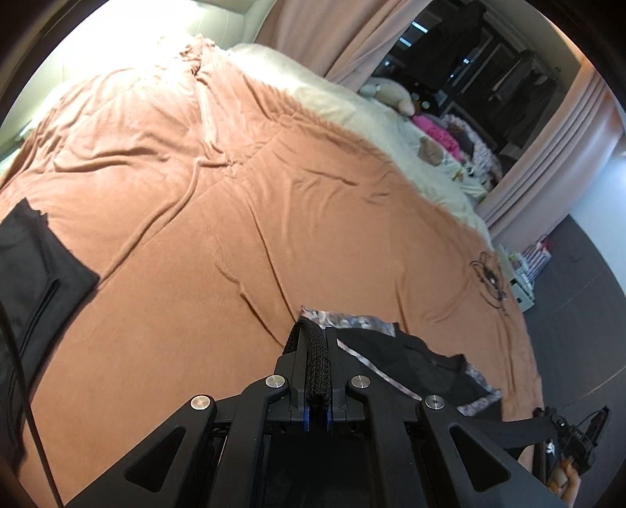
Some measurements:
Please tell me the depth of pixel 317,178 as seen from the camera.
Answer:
570 mm
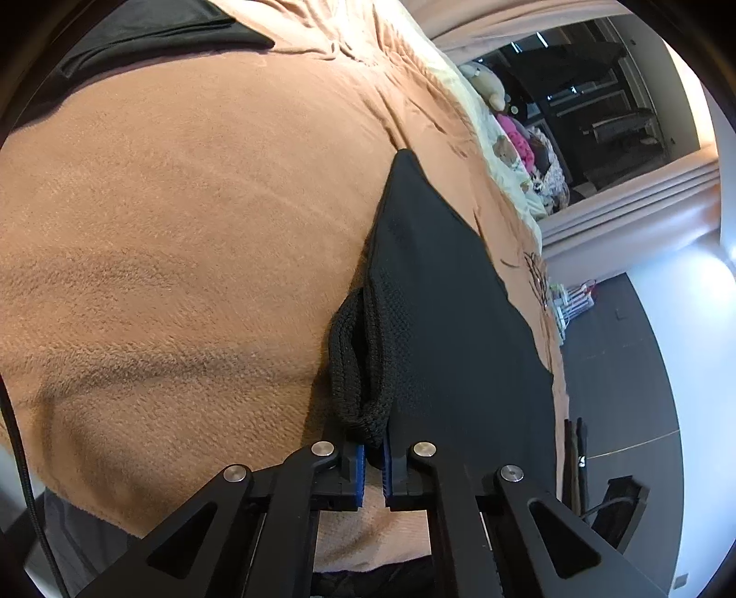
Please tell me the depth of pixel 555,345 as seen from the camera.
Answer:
868 mm
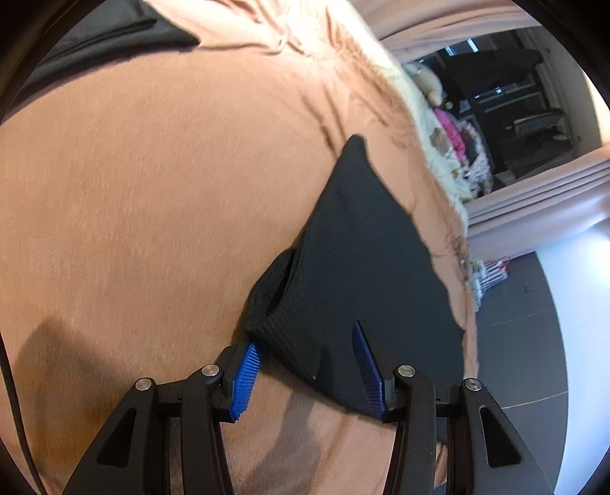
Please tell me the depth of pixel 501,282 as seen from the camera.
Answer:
1479 mm
